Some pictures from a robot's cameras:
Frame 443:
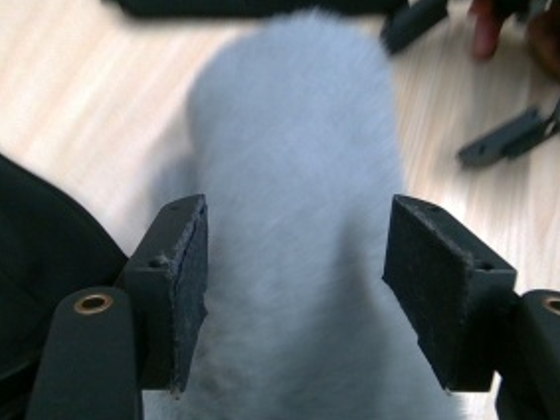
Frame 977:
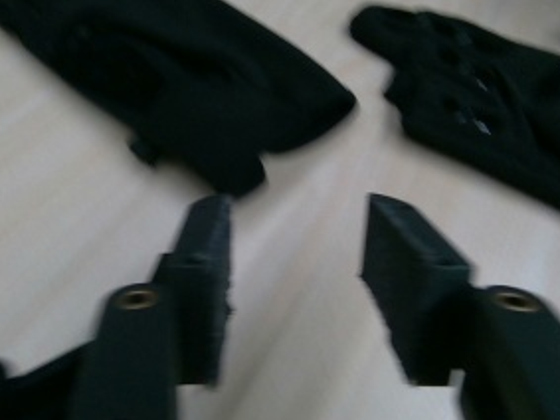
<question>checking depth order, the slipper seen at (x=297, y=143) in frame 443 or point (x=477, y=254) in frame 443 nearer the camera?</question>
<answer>Point (x=477, y=254) in frame 443</answer>
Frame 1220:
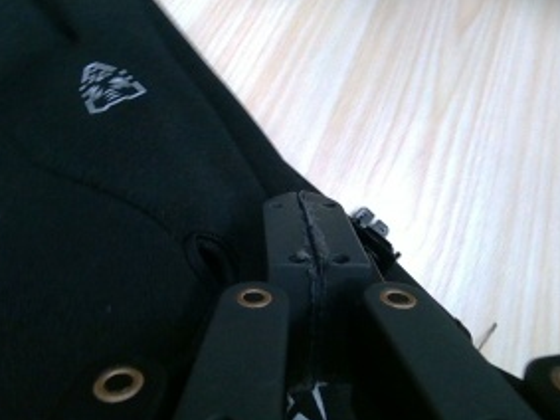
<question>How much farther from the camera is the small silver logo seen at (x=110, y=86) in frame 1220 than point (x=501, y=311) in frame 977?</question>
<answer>2.0 inches</answer>
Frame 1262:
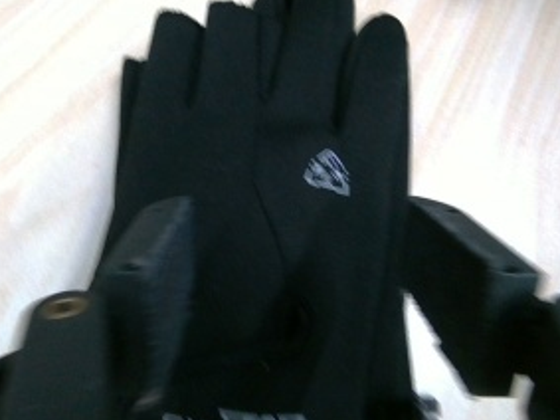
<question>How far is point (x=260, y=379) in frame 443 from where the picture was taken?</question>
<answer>~4.1 inches</answer>
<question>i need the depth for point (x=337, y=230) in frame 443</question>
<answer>~5.1 inches</answer>
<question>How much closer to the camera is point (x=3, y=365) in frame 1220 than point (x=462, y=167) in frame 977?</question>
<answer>4.6 inches</answer>
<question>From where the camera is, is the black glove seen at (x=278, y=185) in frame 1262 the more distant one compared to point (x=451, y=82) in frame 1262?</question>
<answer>No</answer>
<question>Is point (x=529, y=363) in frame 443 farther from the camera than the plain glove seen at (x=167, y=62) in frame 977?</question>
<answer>No</answer>
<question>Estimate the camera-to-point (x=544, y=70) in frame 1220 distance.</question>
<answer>~7.7 inches</answer>
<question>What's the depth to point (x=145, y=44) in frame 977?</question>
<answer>~7.5 inches</answer>
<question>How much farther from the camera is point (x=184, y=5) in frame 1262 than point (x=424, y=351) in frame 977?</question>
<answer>4.4 inches</answer>
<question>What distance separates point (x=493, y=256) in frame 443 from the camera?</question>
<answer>~3.0 inches</answer>
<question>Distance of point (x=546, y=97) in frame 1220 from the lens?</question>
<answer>~7.4 inches</answer>
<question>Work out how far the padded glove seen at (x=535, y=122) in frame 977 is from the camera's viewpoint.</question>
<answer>~7.9 inches</answer>
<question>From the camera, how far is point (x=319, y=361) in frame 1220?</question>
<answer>~3.3 inches</answer>
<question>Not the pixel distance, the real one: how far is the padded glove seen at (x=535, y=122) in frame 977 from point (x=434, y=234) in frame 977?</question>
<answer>~5.9 inches</answer>
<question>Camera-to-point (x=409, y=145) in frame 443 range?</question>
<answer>~9.2 inches</answer>
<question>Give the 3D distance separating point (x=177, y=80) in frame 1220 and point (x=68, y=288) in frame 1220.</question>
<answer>~2.8 inches</answer>
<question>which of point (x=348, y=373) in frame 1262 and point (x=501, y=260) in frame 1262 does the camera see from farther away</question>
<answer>Point (x=348, y=373) in frame 1262</answer>
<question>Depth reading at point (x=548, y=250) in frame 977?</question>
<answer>~7.1 inches</answer>
